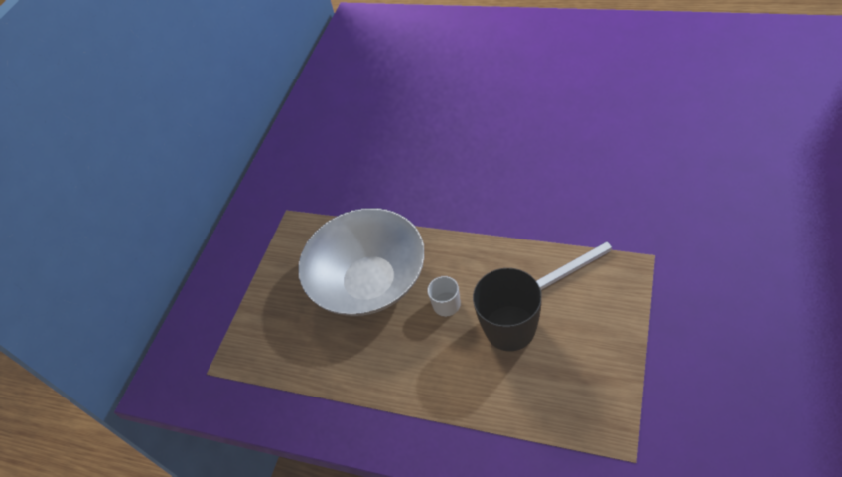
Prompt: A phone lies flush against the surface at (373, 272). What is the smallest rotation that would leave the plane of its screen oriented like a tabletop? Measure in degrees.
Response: About 0 degrees.

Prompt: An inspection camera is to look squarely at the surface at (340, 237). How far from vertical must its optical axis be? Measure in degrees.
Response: About 43 degrees.

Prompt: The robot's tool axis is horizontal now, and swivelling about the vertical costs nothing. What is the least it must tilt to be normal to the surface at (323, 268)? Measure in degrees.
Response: About 53 degrees.

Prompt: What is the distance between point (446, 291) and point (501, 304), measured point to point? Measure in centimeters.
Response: About 9.6 cm.

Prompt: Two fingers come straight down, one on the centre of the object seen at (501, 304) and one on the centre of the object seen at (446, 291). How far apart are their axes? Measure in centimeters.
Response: About 11.3 cm.

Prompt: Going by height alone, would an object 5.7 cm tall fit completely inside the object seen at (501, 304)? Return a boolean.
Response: True

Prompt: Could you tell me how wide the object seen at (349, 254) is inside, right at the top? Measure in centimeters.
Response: About 20.7 cm.

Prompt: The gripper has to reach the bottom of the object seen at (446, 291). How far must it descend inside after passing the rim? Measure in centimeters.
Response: About 4.3 cm.

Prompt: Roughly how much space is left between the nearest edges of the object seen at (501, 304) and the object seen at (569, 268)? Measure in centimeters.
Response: About 3.3 cm.

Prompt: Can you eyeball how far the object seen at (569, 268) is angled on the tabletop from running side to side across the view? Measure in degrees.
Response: About 28 degrees.

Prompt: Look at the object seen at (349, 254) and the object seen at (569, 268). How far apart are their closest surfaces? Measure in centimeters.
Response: About 17.5 cm.

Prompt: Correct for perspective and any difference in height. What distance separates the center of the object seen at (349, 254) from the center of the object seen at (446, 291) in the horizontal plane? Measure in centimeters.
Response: About 14.7 cm.

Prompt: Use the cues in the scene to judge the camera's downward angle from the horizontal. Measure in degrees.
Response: About 52 degrees.

